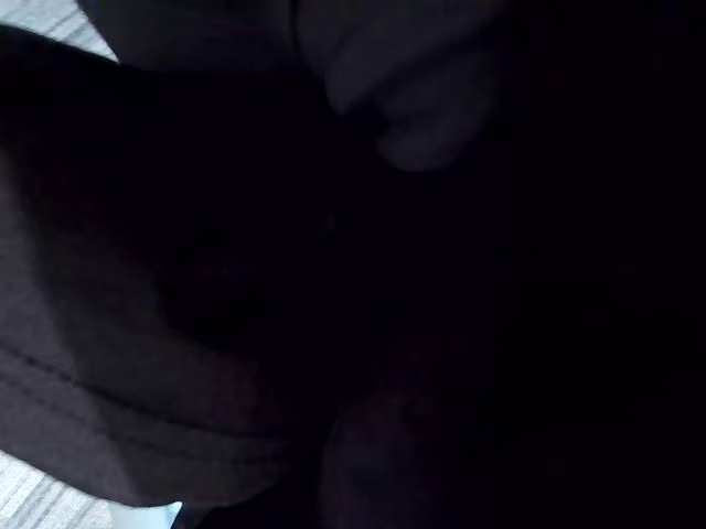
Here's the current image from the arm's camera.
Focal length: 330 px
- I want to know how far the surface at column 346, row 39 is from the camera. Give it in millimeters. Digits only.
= 62
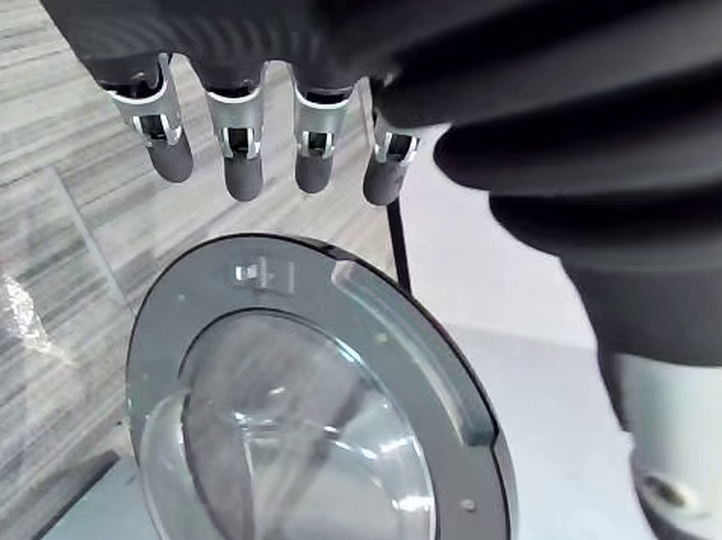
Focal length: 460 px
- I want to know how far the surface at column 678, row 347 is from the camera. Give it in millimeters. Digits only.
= 116
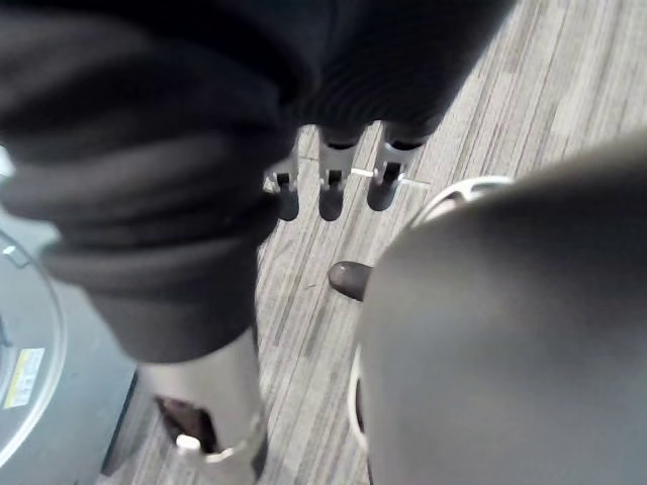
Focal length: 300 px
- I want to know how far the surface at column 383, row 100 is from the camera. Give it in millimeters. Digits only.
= 76
